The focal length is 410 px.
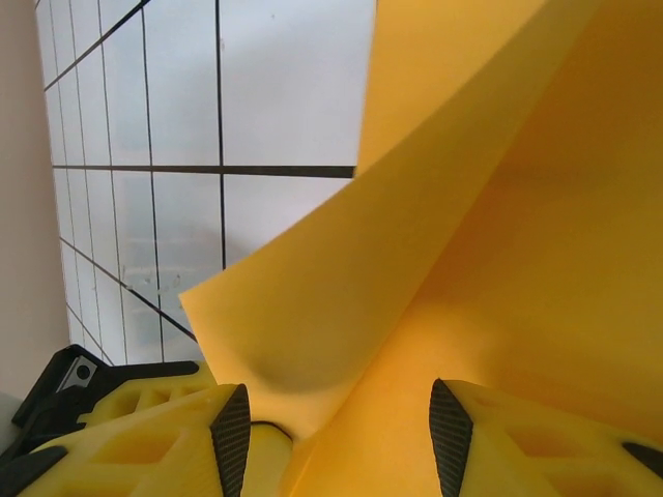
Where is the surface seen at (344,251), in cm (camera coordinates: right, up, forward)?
(0.3, 0.0, 8.5)

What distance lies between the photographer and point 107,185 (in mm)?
360

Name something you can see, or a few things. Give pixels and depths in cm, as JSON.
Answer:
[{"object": "sheet", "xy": [498, 237], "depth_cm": 9.8}]

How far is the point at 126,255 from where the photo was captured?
337 mm

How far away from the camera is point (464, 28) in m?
0.098

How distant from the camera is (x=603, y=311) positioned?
8.3cm

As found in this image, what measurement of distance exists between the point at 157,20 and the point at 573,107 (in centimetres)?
24.0

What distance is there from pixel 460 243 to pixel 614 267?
0.034 metres

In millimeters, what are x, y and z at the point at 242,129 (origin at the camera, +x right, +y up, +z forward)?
(-39, 54, 179)

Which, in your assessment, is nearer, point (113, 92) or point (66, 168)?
point (113, 92)

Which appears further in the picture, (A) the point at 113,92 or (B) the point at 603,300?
(A) the point at 113,92

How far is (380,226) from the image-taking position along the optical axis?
0.084 m

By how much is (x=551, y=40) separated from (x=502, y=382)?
7.8cm

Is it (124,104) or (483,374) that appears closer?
(483,374)

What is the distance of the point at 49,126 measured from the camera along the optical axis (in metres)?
0.558

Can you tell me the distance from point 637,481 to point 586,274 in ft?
0.137

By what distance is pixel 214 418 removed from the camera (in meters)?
0.074

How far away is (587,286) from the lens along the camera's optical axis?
85mm
